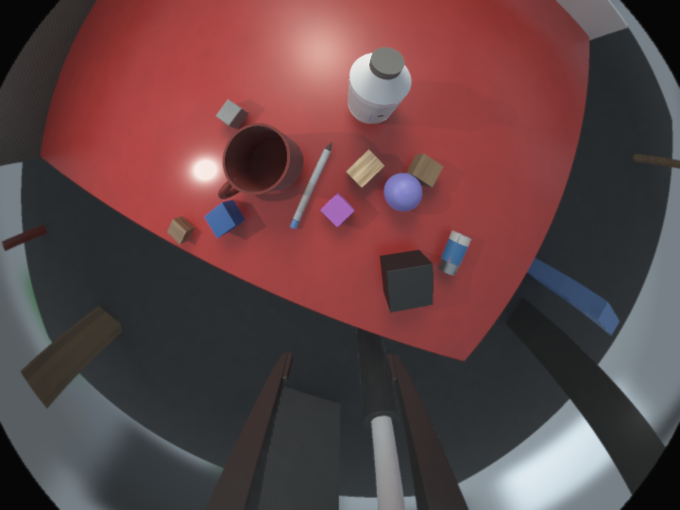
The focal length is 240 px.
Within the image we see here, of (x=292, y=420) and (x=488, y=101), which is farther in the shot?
(x=292, y=420)

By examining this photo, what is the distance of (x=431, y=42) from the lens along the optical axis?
0.238 meters

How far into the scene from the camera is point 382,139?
0.296 metres

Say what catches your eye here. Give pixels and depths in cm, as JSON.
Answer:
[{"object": "pen", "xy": [311, 186], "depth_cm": 30.9}, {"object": "mug", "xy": [260, 161], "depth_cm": 30.3}, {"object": "ball", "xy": [402, 192], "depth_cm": 27.1}, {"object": "cube", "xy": [407, 280], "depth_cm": 29.5}, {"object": "bottle", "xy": [378, 85], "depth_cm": 17.9}, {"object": "block", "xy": [337, 210], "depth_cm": 29.8}]

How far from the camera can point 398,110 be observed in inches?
11.08

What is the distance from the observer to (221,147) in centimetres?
29.8

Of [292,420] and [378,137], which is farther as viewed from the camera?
[292,420]

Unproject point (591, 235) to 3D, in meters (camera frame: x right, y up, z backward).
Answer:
(2.036, 0.157, -1.113)

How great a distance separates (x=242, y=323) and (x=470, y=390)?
1.892 metres

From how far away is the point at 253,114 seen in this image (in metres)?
0.283

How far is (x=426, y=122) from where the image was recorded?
285 mm

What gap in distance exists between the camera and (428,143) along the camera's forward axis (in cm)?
29.5

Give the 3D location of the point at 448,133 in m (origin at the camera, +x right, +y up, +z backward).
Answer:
(0.159, 0.178, -0.289)

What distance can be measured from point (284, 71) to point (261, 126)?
0.138m

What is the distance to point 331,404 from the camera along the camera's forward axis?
5.004 ft

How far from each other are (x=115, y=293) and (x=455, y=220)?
2.309m

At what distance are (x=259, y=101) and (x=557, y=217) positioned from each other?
69.82 inches

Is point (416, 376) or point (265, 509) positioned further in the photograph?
point (416, 376)
